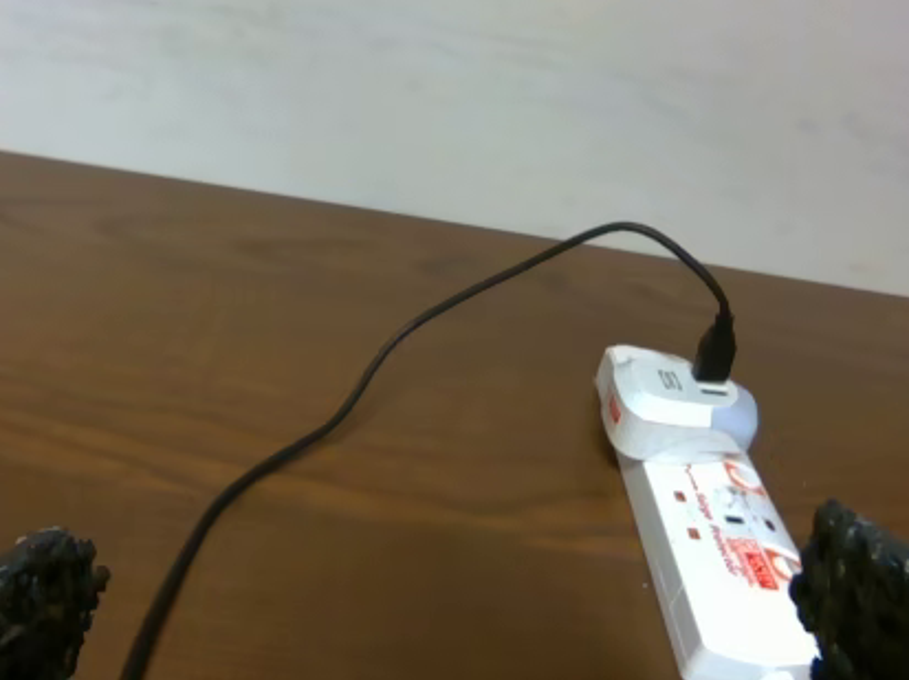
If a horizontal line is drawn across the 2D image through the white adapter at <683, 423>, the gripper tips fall below it.
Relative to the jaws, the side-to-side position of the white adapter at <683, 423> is 12 cm to the right.
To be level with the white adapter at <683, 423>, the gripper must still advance 22 cm.
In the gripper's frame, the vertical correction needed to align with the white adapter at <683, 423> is 11 cm down.
